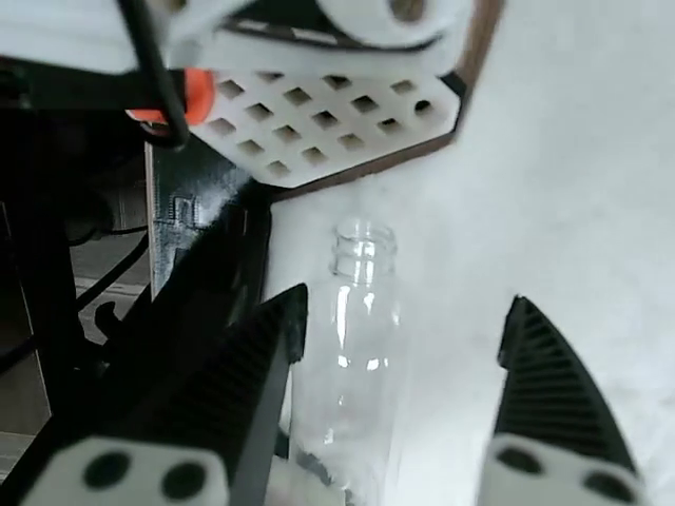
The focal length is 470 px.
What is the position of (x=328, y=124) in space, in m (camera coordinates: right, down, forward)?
(-0.005, -0.037, 0.138)

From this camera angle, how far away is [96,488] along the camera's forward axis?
0.069 metres

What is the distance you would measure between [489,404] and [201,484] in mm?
151

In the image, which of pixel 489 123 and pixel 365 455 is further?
pixel 365 455

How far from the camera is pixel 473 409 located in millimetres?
199

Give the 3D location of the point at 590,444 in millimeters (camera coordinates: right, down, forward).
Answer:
(41, 32, 81)

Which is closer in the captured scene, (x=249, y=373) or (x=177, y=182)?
(x=249, y=373)

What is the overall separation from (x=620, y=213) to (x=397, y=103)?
88mm

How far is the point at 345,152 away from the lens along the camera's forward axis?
5.63 inches

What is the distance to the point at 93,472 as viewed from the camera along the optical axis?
2.81 inches

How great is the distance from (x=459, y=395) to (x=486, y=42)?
13.3cm

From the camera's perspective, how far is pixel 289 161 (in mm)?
144

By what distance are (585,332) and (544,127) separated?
0.082 meters

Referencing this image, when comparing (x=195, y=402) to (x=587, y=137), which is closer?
(x=195, y=402)

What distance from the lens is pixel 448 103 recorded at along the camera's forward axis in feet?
0.440

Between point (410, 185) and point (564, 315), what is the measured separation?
0.078 metres

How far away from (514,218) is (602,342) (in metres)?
0.064

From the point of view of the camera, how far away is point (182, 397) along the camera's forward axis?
0.092 metres

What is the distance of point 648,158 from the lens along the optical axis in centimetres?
15.2

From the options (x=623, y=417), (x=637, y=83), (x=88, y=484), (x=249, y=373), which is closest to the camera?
(x=88, y=484)

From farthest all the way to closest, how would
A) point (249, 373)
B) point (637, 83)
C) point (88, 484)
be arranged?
point (637, 83) → point (249, 373) → point (88, 484)

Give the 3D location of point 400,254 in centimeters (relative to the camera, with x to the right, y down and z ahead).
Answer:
(2.0, 0.0, 17.2)

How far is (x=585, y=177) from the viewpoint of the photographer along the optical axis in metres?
0.157
